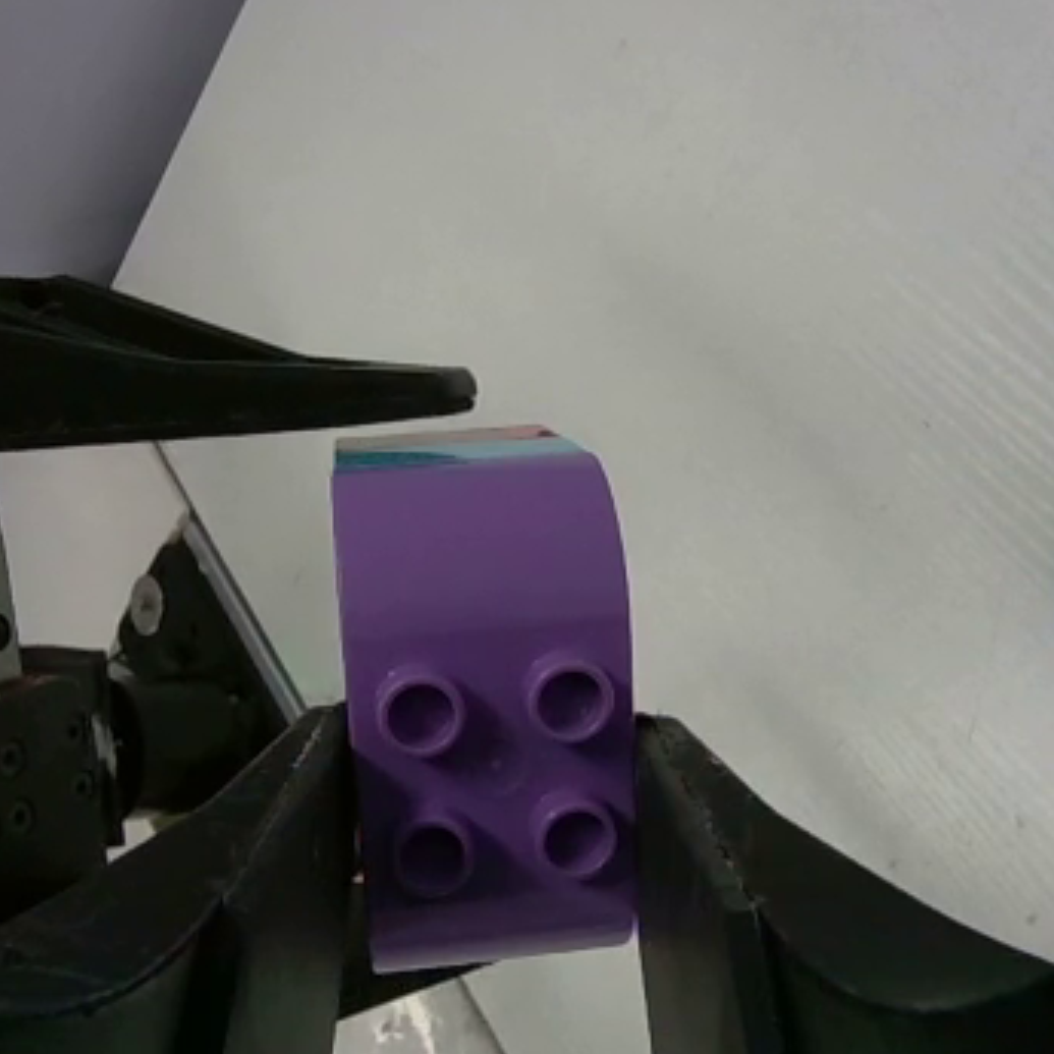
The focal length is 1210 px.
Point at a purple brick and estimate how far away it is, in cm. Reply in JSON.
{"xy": [484, 713], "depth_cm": 13.2}
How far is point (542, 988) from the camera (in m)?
0.426
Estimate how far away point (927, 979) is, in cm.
6.8
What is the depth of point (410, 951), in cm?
13.6
